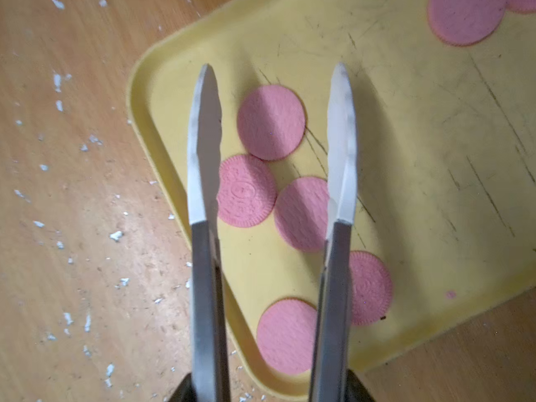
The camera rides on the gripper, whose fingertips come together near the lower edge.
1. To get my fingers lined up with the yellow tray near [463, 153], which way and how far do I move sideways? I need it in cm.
right: 12.2 cm
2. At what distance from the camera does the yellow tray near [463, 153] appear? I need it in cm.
17.2 cm
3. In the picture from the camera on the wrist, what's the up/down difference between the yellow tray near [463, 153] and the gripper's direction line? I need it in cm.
up: 4.9 cm
